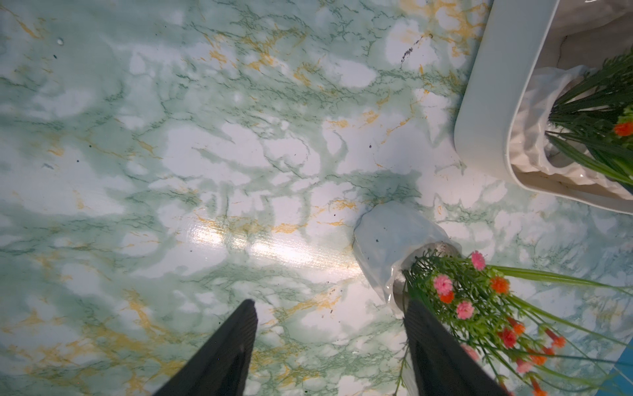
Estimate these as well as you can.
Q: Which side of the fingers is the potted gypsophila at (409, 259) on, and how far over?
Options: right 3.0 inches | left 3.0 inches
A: right 3.0 inches
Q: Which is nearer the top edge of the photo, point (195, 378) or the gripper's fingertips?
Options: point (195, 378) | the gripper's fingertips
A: the gripper's fingertips
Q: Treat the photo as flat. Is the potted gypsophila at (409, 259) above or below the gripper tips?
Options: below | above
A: above
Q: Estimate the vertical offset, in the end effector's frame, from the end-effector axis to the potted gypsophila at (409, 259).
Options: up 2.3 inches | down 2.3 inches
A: down 2.3 inches
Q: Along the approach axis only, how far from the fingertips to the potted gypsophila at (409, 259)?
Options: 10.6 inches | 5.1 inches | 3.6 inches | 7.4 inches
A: 3.6 inches
